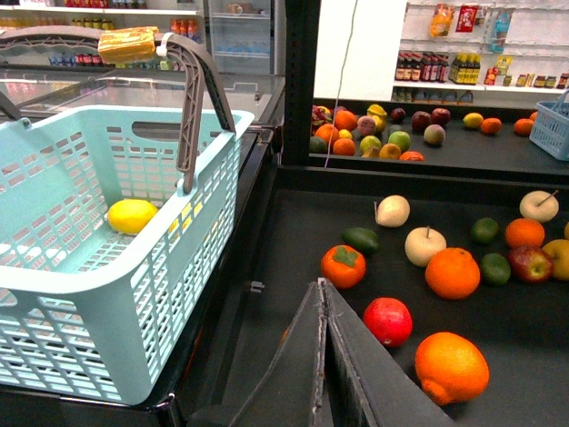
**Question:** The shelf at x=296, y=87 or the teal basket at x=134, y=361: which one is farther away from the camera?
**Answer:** The shelf.

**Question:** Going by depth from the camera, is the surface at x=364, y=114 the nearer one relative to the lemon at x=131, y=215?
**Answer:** No.

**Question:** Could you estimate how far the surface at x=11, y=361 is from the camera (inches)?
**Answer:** Approx. 12.5 inches.

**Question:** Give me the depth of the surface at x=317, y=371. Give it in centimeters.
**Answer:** Approx. 6.7 centimeters.

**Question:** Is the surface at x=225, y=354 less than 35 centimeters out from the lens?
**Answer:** No.

